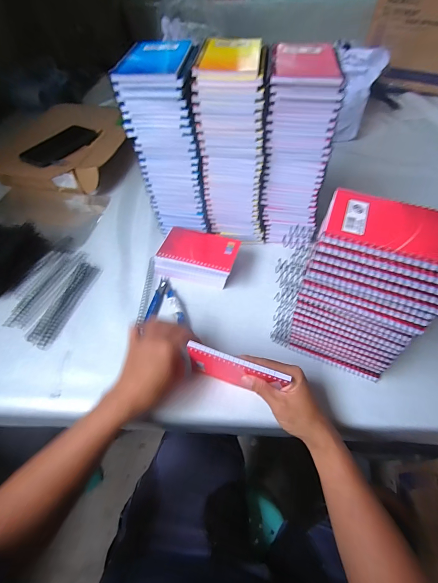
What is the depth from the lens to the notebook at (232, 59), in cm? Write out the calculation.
Edges: (197, 59), (262, 60)
True size parallel to the image plane: about 8.8 cm
Size in the image = sqrt((262 - 197)^2 + (60 - 59)^2) = 65 px
Focal length: about 280 px
Distance = focal length * true size / size in the image = 280 * 8.8 / 65 = 37.9 cm
